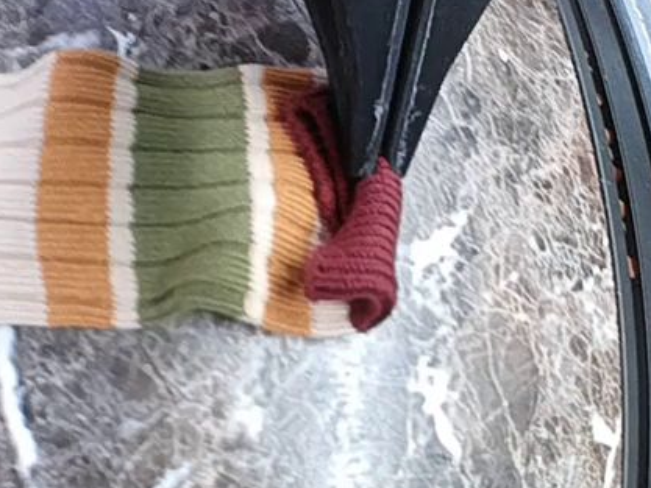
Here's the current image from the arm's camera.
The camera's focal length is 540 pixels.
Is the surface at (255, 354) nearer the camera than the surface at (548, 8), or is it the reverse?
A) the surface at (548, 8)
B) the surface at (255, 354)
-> B)
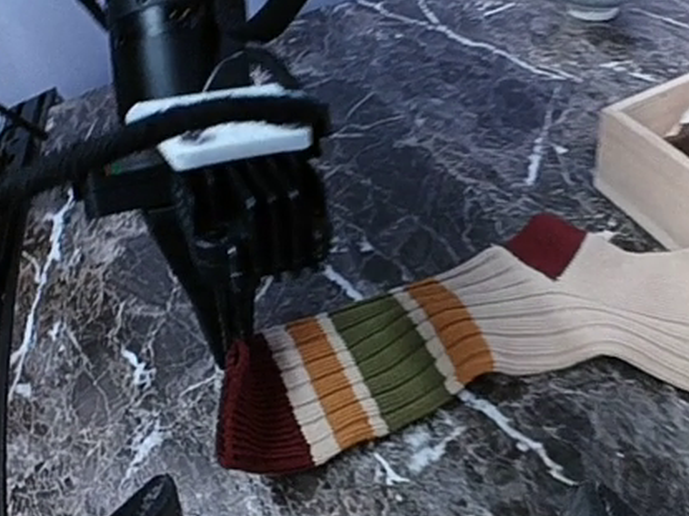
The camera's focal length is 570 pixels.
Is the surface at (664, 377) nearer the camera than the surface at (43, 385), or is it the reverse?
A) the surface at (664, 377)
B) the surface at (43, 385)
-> A)
